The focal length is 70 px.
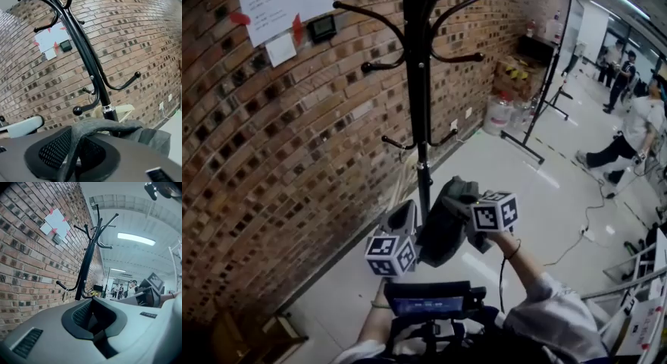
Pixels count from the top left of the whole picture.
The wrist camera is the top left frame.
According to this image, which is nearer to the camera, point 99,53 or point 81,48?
point 81,48

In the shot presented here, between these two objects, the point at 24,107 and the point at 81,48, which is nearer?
the point at 81,48

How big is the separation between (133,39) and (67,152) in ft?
3.141

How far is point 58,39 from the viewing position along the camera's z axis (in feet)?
1.804

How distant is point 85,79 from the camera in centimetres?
65.4

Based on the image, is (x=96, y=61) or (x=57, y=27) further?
(x=57, y=27)

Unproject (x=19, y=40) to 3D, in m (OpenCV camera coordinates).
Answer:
(-0.722, -0.544, 0.468)

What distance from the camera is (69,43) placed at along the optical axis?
1.872 feet

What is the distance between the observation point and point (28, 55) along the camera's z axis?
0.524 meters

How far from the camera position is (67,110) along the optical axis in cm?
68.2

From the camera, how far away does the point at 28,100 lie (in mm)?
603

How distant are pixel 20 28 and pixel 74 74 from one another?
819 mm

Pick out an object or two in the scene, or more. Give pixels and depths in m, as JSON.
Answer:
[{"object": "rack", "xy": [86, 62], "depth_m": 0.229}]

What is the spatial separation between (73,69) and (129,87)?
570 millimetres

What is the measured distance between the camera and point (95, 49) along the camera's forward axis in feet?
2.035

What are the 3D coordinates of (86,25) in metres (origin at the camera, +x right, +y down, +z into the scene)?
(-0.016, -0.601, 0.565)

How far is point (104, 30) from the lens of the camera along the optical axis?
1.963ft

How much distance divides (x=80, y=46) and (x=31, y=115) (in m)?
0.842
